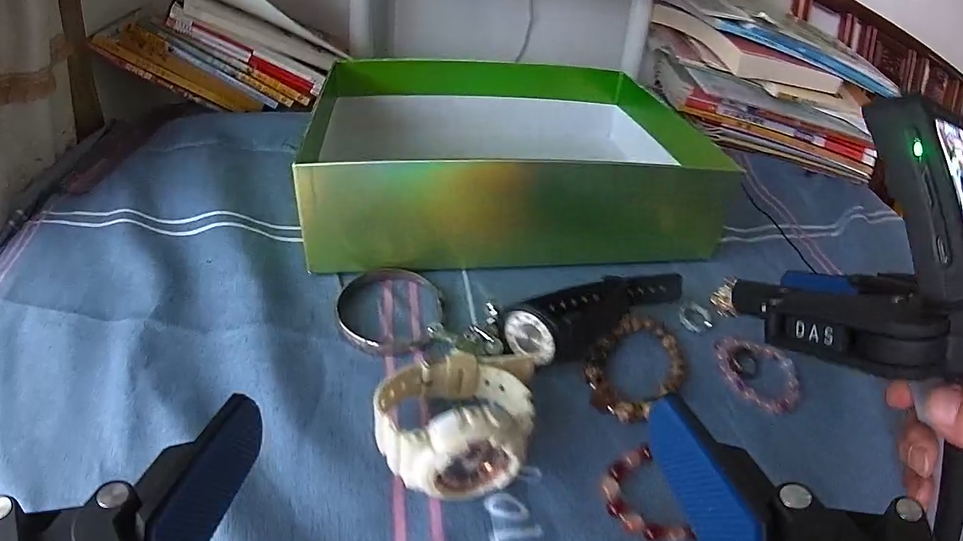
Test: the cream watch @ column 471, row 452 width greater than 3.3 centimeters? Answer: Yes.
